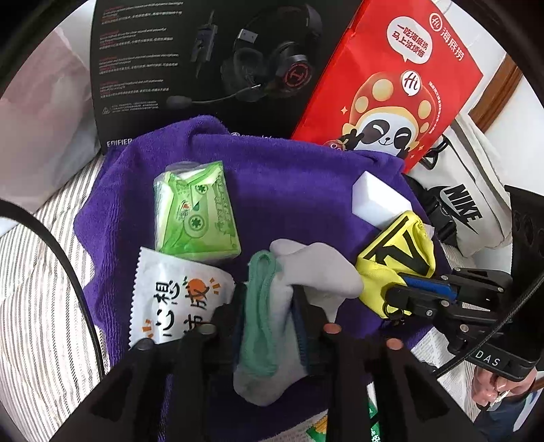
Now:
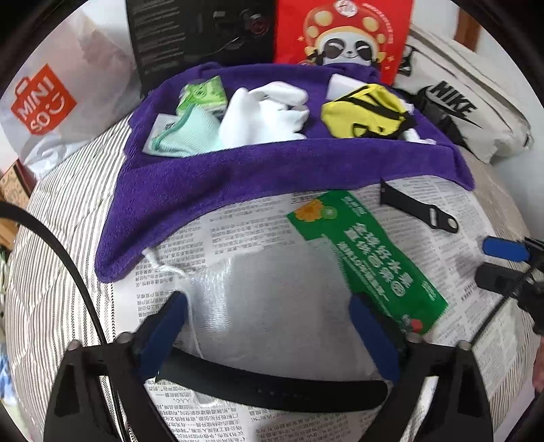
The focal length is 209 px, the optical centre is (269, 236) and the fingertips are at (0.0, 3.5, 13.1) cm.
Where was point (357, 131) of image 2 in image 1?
[388, 309]
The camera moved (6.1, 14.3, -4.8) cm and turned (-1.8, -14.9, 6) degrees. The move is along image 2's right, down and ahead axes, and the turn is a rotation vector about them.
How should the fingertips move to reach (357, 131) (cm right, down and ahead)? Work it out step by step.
In image 1: (388, 309)
Lens distortion: too large to triangulate
Depth ≈ 16.2 cm
Right of the camera ≈ 8.1 cm
Down from the camera ≈ -9.6 cm
Offset = (right, down, depth) - fingertips = (8.1, -9.6, 16.2) - (0.0, 3.5, 13.1) = (8.1, -13.1, 3.1) cm
Would closing now pinch that exact spot? no
